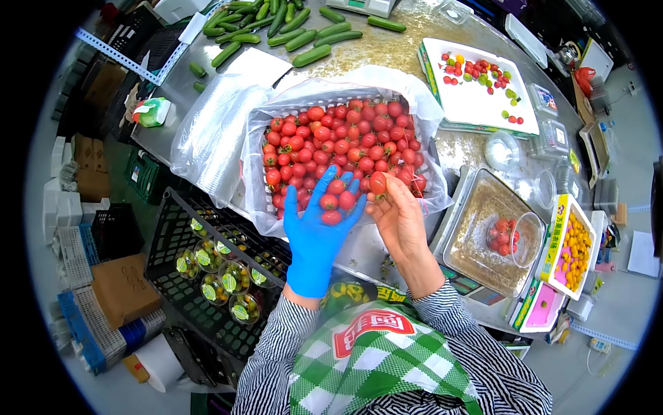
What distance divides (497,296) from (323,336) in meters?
0.546

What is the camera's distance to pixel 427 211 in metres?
0.368

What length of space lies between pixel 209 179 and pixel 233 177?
60 mm

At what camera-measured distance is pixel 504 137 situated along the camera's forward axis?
1.521 ft

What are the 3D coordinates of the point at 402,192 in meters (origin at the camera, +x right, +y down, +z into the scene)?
(0.080, -0.024, 0.292)

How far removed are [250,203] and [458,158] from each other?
0.539 m

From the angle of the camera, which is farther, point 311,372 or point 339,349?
point 339,349

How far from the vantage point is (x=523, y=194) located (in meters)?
0.515

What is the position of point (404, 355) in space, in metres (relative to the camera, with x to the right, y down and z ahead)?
(0.056, 0.140, 0.163)

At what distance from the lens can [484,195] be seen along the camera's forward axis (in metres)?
0.421

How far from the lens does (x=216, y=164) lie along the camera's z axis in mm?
414

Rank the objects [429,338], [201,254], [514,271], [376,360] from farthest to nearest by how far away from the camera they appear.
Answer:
[201,254] > [514,271] > [429,338] > [376,360]

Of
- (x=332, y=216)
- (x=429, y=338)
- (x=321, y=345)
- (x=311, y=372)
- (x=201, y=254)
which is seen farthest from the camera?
(x=201, y=254)

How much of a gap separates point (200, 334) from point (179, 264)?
0.841 feet

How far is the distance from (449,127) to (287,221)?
470mm

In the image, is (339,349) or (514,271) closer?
(339,349)

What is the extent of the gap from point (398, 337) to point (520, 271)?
0.486 meters

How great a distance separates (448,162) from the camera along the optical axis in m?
0.524

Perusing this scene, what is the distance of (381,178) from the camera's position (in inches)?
11.86

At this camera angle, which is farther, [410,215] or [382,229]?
[382,229]

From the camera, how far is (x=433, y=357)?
17.6 cm

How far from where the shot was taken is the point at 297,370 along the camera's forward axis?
19.9 centimetres

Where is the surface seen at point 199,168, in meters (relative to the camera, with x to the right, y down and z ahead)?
(-0.333, -0.095, 0.389)
